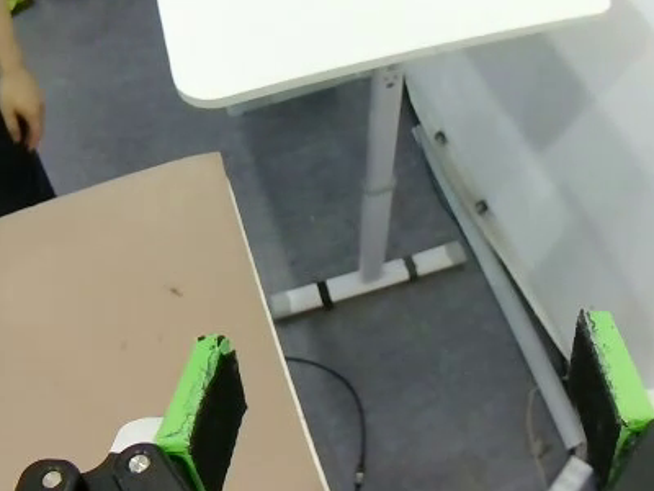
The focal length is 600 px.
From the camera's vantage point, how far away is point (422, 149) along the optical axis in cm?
172.5

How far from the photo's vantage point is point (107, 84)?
2098mm

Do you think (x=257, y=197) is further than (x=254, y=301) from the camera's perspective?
Yes

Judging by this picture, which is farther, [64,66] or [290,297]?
[64,66]

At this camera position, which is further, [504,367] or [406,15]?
[504,367]

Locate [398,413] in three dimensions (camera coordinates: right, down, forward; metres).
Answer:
(0.163, 0.391, 1.344)

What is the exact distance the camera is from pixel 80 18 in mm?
2337

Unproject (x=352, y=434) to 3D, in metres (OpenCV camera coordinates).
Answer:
(0.056, 0.433, 1.320)

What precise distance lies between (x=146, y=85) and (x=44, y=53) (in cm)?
58.6

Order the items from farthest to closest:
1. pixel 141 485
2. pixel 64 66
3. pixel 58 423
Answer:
pixel 64 66, pixel 58 423, pixel 141 485

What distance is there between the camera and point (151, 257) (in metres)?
0.589

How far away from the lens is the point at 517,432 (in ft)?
4.249

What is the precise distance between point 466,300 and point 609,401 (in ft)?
4.664

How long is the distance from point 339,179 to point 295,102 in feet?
1.163

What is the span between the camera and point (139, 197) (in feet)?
2.077

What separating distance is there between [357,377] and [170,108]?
117.7 centimetres

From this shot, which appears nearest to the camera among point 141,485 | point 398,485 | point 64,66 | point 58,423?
point 141,485

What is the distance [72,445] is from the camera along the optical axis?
0.486 m

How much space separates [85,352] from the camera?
1.757ft

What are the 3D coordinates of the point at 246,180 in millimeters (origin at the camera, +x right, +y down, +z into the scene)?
(-238, -188, 1727)

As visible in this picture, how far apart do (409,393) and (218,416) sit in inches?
51.35

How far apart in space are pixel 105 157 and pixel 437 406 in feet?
4.370

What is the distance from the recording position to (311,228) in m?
1.620
